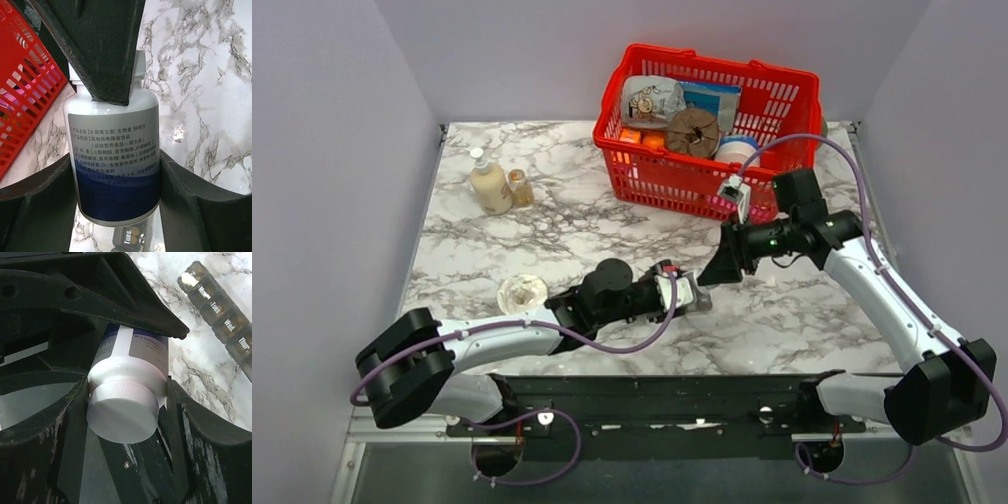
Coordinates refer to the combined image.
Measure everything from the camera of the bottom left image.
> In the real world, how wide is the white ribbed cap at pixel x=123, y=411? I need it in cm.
3.6cm.
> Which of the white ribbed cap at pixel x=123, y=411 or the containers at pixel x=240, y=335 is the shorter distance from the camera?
The white ribbed cap.
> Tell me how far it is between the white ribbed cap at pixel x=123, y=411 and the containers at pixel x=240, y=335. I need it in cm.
20.9cm.
